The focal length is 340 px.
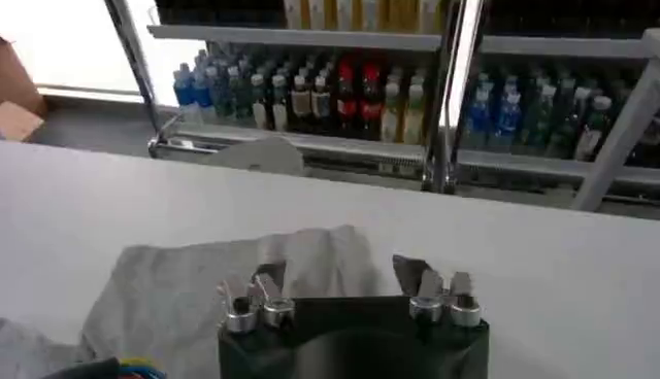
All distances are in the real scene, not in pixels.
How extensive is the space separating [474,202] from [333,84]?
861mm

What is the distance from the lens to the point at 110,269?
241mm

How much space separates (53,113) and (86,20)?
796 mm

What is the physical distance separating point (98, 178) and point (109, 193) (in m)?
0.03

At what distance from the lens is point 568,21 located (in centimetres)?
81.9

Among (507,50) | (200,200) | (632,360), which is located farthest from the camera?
(507,50)

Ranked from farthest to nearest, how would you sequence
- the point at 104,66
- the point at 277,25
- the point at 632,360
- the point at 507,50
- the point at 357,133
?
the point at 104,66
the point at 357,133
the point at 277,25
the point at 507,50
the point at 632,360

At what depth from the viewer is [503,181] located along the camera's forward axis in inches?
40.86

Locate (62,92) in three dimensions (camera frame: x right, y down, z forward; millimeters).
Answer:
(-1769, -677, 2198)

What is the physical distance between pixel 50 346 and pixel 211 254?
10.3 cm

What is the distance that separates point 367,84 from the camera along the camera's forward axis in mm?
1000

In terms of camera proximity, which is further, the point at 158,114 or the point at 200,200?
the point at 158,114

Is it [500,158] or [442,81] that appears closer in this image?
[442,81]

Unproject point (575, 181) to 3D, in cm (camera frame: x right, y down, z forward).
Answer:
(69.0, -4.1, 96.4)

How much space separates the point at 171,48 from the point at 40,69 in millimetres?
1062

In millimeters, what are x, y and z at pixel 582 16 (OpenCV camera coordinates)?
(595, -430, 810)

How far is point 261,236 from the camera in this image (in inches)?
10.27

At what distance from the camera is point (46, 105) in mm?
2239

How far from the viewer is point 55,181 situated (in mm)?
326

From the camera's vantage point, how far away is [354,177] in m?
1.16

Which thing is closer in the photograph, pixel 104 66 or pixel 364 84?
pixel 364 84

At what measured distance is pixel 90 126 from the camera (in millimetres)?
2117

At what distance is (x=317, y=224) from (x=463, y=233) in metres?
0.11
